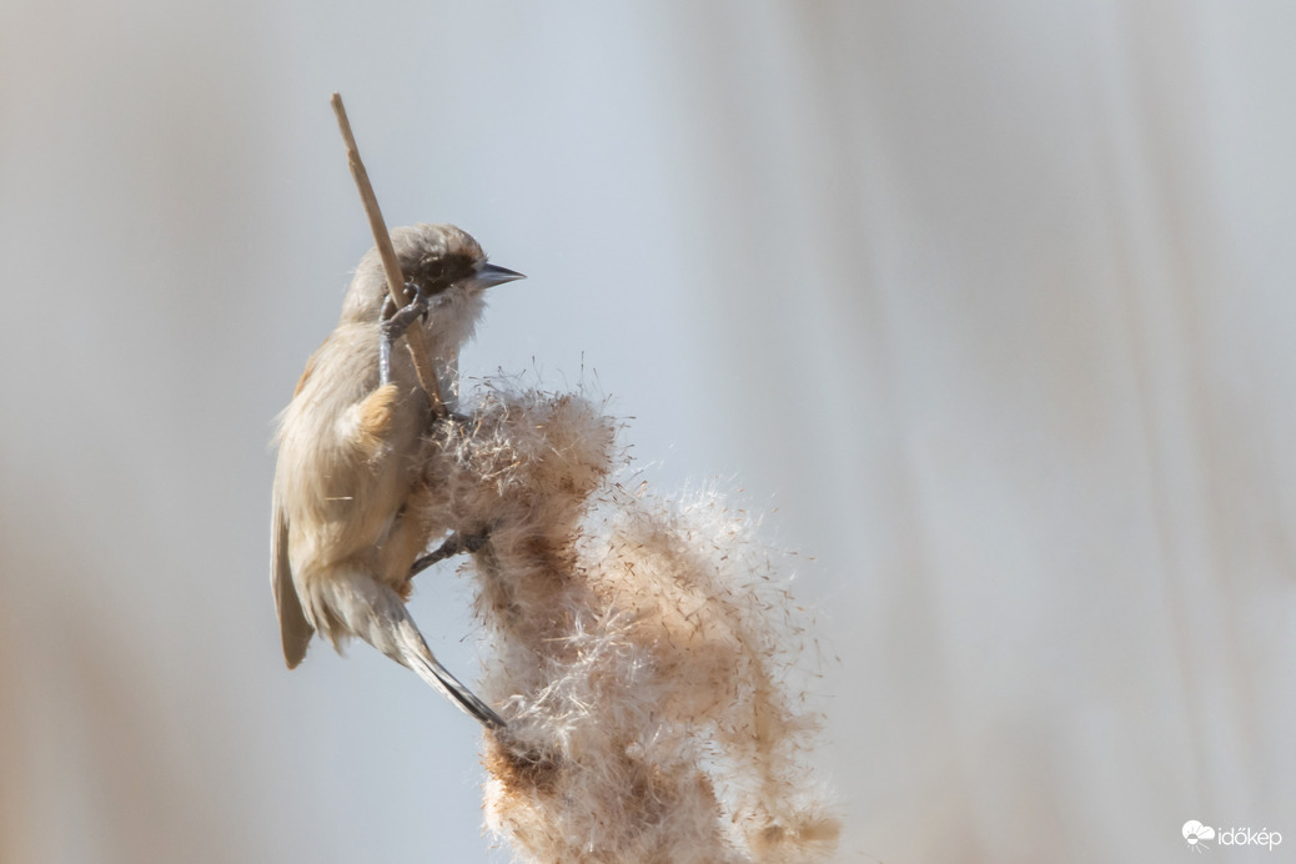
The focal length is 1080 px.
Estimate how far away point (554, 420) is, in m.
0.171
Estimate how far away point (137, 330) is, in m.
0.250
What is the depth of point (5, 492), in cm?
25.1
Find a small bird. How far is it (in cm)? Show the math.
Location: (372, 457)
Endpoints: (337, 648), (418, 225)
Apparent size = √((418 - 337)² + (648 - 225)²) = 431 px
Physical size ≈ 7.3 cm
Distance = focal length × physical size / apparent size = 1080 × 7.3 / 431 = 18.3 cm
